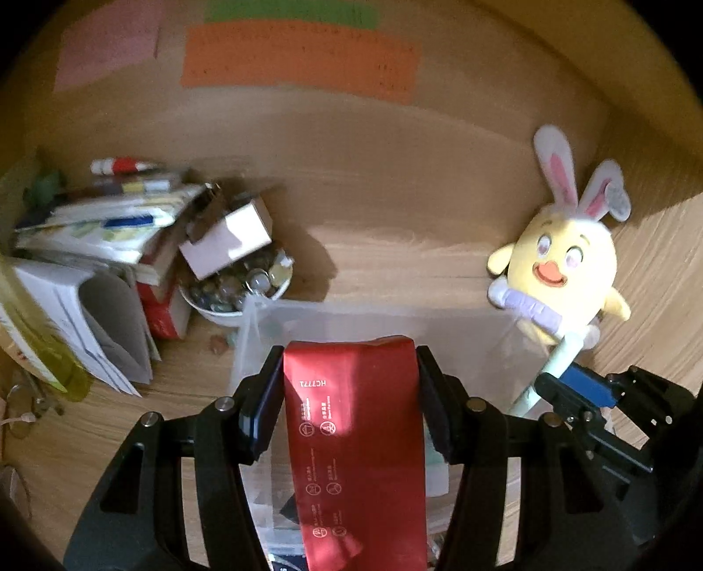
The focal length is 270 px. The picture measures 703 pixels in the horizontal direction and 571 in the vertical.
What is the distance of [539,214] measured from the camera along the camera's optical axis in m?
0.284

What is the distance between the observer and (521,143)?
244 mm

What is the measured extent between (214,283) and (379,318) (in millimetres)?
139

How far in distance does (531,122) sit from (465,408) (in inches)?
12.86

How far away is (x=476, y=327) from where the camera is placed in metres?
0.229

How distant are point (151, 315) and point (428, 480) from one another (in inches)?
10.30

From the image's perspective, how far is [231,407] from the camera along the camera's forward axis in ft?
0.242

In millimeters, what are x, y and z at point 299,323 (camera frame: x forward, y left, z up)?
(198, 39, -29)

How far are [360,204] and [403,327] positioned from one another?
5.45 inches

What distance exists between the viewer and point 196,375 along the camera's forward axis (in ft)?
0.668

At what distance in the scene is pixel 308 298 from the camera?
302 mm

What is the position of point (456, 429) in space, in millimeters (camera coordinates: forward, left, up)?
(67, -31, -43)

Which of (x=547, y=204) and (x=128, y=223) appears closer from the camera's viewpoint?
(x=128, y=223)

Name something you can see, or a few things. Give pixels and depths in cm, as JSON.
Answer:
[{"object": "red flat packet", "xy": [356, 439], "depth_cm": 9.0}, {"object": "small cardboard box", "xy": [229, 240], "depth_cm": 19.3}]

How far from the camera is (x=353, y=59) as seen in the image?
17.3 centimetres

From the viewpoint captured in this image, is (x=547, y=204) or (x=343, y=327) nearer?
(x=343, y=327)

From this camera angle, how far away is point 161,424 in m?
0.062

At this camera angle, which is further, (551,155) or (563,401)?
(551,155)
